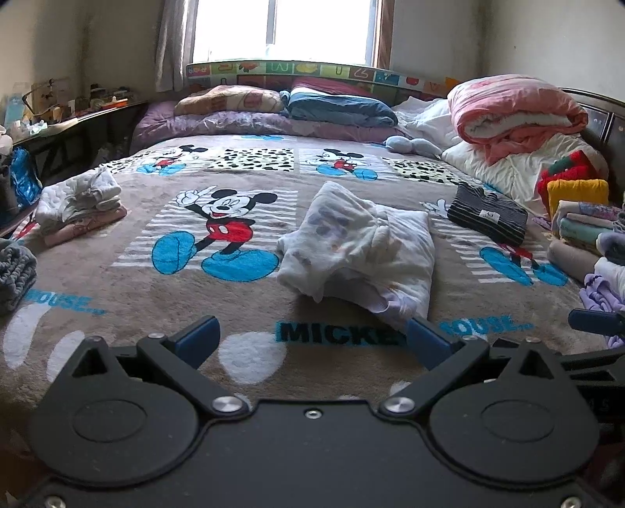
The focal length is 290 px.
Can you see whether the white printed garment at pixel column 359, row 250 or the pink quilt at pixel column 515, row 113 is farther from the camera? the pink quilt
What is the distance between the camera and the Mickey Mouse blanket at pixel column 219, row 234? The depth is 48cm.
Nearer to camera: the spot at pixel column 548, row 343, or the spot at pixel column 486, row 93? The spot at pixel column 548, row 343.
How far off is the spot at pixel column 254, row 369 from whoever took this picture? It's 27cm away.
